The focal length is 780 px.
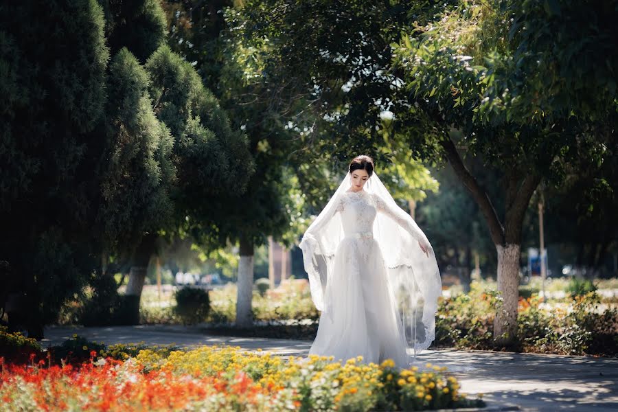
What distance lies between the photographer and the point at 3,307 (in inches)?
500

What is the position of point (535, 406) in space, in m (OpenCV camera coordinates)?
(2.10, 1.86, 7.28)

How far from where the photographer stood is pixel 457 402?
675 cm

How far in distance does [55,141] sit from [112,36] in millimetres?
2971

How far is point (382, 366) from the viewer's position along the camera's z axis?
718cm

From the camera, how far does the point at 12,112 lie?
1092 centimetres

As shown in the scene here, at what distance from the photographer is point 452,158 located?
1481 cm

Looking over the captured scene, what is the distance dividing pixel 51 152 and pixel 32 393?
17.9 feet

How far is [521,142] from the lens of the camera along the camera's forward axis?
12836mm

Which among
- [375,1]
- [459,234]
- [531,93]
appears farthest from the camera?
[459,234]

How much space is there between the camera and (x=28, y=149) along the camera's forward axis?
37.5ft

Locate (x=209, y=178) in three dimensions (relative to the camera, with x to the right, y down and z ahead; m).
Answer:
(-1.74, -0.48, 13.60)

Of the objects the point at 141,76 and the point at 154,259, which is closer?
the point at 141,76

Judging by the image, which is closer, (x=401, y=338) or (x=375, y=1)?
(x=401, y=338)

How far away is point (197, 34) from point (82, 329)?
8.18 metres

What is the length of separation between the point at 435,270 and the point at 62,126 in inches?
236

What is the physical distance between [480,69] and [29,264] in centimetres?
704

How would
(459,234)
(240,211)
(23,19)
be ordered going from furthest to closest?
(459,234) > (240,211) > (23,19)

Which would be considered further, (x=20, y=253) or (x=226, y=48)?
(x=226, y=48)

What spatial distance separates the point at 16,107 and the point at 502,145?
8.02 meters

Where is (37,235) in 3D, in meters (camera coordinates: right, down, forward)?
(-4.23, 0.47, 12.20)

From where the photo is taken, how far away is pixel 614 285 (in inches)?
1753

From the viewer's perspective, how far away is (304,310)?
24.3 meters
